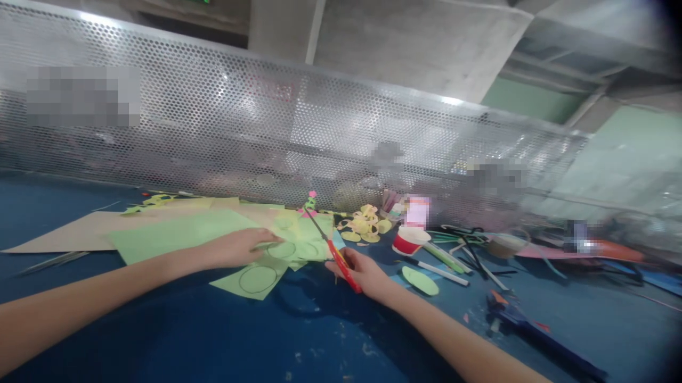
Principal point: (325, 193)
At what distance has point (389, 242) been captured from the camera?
45.8 cm

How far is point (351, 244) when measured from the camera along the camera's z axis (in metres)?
0.42

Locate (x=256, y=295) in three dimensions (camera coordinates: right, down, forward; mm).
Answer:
(-99, 194, 242)

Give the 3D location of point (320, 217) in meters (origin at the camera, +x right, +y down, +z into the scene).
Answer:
(-0.016, 0.094, 0.511)

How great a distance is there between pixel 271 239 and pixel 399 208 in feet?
1.25

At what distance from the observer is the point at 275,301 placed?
0.24 meters

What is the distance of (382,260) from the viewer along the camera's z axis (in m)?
0.38

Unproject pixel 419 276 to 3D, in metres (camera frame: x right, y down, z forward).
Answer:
(0.190, 0.222, 0.340)

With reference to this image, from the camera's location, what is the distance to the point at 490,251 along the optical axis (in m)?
0.51

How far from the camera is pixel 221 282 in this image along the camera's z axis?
0.25 meters

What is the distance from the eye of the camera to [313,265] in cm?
32.4

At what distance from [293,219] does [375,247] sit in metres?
0.24

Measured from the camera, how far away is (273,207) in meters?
0.52

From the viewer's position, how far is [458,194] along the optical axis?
3.392ft
